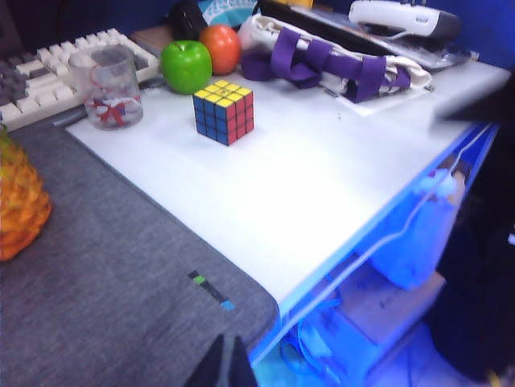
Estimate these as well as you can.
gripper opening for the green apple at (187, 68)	7.6 centimetres
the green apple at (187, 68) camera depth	55.3 centimetres
